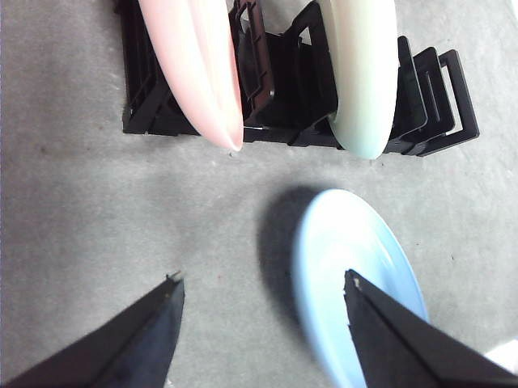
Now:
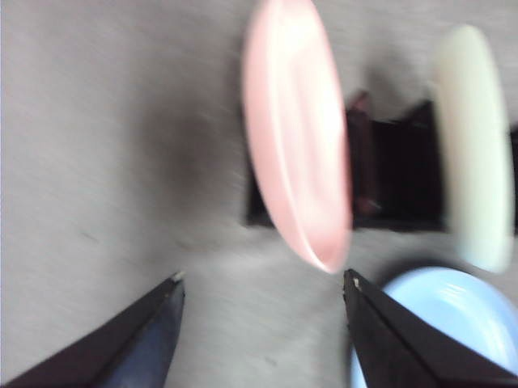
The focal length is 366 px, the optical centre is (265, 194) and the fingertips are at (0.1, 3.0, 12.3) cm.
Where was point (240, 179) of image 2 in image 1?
[116, 78]
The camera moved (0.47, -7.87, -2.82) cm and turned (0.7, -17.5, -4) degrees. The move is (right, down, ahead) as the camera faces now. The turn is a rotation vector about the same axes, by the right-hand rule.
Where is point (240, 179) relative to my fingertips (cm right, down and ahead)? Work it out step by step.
In image 1: (116, 78)
Lens distortion: small
Corrected for the turn = (116, 78) rotated by (-0.7, 17.5, 4) degrees = (243, 85)
Shift in y = 85 - 179 = -94 px
Pixels from centre = 85 - 194 = -109 px
Depth = (focal length * move down - pixels from centre * move ahead) / shift = (366 * (-7.87) - (-109) * (-2.82)) / (-94) = (-2880.42 - 307.38) / (-94) = -3187.8 / (-94) = 33.9 cm
Right of the camera = (x - centre x) * depth / focal length = (240 - 265) * 33.9 / 366 = -2.3 cm
Down from the camera = (y - centre y) * depth / focal length = (179 - 194) * 33.9 / 366 = -1.4 cm
From the fingertips = (right, down, depth) - fingertips = (-2.3, -1.4, 33.9) - (0.1, 3.0, 12.3) = (-2.4, -4.4, 21.6) cm
Between the fingers? no
